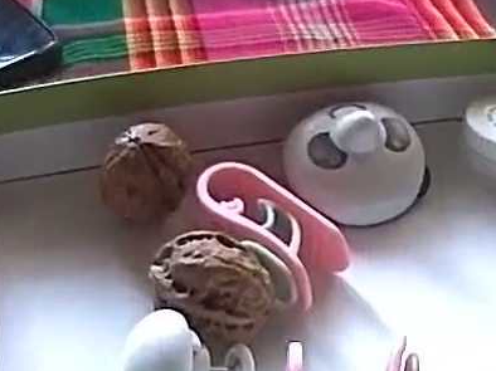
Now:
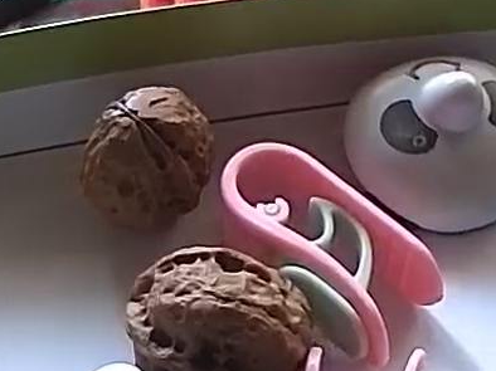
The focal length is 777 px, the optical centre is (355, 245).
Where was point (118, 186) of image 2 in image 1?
[127, 189]
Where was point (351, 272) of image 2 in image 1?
[288, 246]
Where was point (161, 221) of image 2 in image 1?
[156, 215]
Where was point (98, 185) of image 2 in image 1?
[112, 189]
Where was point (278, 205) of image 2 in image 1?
[236, 203]
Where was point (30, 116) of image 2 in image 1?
[57, 146]
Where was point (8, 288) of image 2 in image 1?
[43, 265]
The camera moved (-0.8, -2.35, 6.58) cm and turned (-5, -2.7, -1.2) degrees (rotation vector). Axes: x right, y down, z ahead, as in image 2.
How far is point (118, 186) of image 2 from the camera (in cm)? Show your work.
Match in image 1: (127, 189)
Lens distortion: too large to triangulate
Depth by eye ≈ 14.3 cm
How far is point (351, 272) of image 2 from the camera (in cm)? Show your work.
Match in image 1: (288, 246)
Lens distortion: small
With the camera's turn undone = (288, 246) rotated by (5, 2.7, 1.2) degrees = (325, 177)
Disparity in y = 177 - 272 = -95 px
Pixels from centre = 177 - 245 = -68 px
Depth = (focal length * move down - pixels from centre * move ahead) / disparity = (777 * (-2.35) - (-68) * 6.58) / (-95) = (-1825.95 - (-447.44)) / (-95) = -1378.51 / (-95) = 14.5 cm
